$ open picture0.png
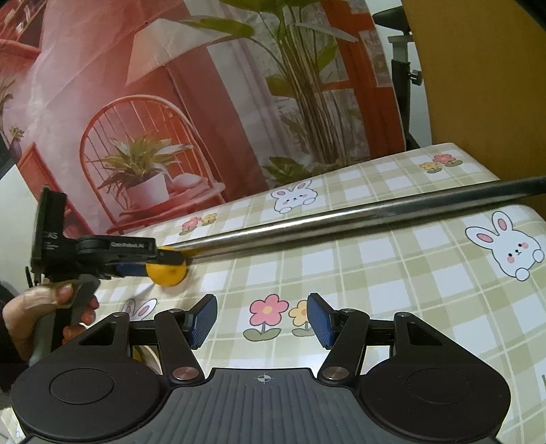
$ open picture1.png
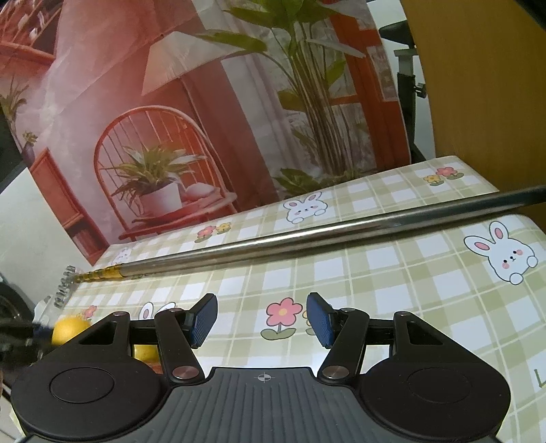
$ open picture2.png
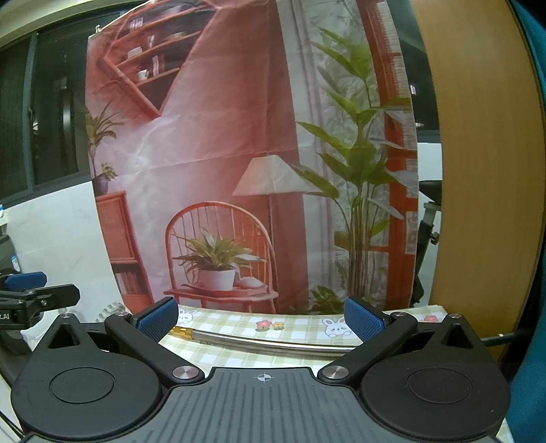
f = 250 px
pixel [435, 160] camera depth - 100.8 centimeters
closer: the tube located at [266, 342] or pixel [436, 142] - The tube located at [266, 342]
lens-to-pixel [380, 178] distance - 70.5 centimeters
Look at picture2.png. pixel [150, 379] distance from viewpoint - 5.2 centimeters
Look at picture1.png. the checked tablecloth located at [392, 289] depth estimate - 23.0 centimeters
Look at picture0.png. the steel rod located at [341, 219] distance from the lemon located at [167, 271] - 22.0 centimeters
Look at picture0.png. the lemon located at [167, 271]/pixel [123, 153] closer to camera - The lemon located at [167, 271]
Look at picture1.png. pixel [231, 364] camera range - 23.6 centimeters
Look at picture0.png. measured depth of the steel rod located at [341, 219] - 27.3 centimeters
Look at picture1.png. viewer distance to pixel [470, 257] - 20.8 centimeters
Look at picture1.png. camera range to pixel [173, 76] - 50.3 centimeters
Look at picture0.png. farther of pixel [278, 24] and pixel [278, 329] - Pixel [278, 24]
